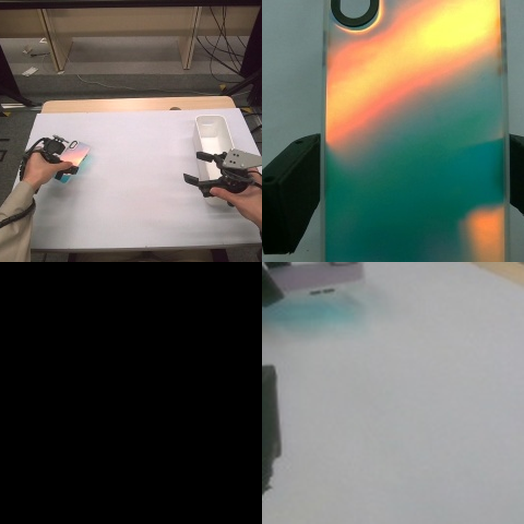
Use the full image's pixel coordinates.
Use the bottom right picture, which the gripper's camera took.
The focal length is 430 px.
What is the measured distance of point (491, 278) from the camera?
1.706ft

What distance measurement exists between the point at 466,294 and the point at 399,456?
0.854 feet

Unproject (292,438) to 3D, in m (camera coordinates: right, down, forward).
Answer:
(-0.072, 0.033, 0.307)

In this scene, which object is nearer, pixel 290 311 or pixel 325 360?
pixel 325 360

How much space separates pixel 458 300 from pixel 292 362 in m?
0.205

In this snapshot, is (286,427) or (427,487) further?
(286,427)

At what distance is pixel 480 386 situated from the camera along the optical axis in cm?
35.5

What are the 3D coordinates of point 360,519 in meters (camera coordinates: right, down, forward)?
(-0.019, 0.074, 0.256)

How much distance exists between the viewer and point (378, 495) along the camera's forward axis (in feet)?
0.883

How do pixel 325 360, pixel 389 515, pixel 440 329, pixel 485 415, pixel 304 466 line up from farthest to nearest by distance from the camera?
pixel 440 329 > pixel 325 360 > pixel 485 415 > pixel 304 466 > pixel 389 515

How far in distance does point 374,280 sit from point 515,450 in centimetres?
29.7

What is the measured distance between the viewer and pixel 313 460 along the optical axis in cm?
29.2

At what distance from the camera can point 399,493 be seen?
271 mm

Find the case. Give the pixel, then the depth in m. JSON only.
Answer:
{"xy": [305, 280], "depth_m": 0.415}

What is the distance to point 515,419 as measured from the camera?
0.323 m

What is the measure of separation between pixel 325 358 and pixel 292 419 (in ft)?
0.269

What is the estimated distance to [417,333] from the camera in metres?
0.420

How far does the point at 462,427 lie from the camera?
0.316 m
